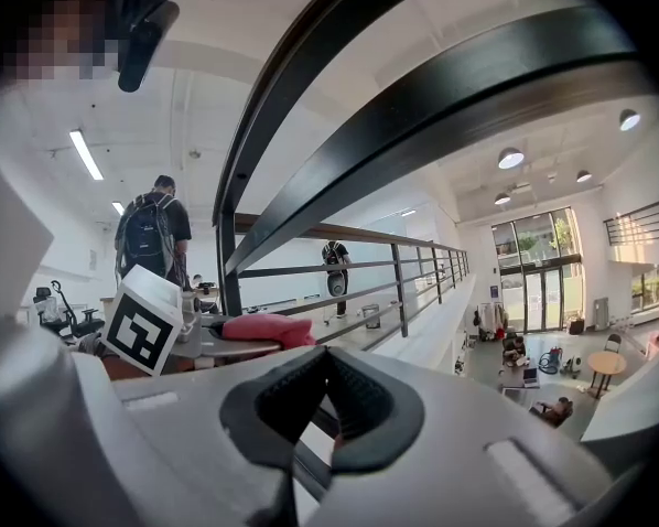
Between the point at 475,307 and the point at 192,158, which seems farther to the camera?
the point at 475,307

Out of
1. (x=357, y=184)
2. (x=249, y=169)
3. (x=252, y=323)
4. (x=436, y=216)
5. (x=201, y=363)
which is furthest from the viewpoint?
(x=436, y=216)

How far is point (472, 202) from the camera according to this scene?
482.1cm

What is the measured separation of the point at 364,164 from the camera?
0.239 ft

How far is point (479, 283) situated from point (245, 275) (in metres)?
7.250

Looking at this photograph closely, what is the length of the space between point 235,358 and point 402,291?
4.489 ft

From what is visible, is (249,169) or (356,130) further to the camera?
(249,169)

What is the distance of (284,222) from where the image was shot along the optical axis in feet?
0.428

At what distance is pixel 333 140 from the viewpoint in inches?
3.22

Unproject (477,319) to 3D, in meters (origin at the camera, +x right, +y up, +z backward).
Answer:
(5.512, -2.043, -4.814)

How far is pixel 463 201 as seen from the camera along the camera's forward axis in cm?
505.4

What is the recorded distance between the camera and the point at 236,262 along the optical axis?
0.284 metres

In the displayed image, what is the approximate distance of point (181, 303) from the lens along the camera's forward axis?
142mm

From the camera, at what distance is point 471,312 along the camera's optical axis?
5037 millimetres

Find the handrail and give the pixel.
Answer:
(442, 108)

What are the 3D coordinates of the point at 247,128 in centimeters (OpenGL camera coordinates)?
(-12.9, 21.5, -20.6)

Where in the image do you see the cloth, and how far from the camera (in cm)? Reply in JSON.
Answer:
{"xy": [266, 327], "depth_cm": 19.1}

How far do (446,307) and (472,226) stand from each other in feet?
16.852

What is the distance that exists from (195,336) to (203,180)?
12.382 feet
